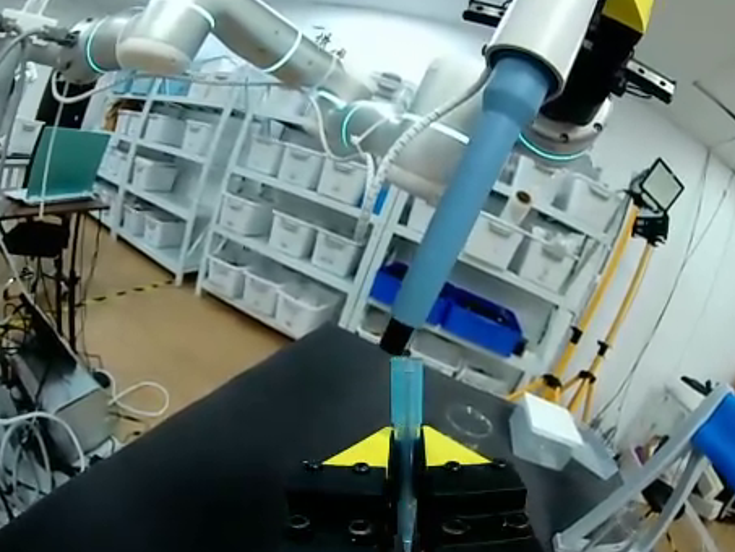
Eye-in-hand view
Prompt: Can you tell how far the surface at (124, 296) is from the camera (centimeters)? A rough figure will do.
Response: Looks like 188 cm.

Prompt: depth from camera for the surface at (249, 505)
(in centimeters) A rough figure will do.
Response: Estimated at 25 cm.

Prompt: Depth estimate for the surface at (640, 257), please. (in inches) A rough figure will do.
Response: Approximately 72 in.

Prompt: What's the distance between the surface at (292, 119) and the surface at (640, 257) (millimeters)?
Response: Around 2507 mm.

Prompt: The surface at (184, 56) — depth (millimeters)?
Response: It's about 362 mm away.

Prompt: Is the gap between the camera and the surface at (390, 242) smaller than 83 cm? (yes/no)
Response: No

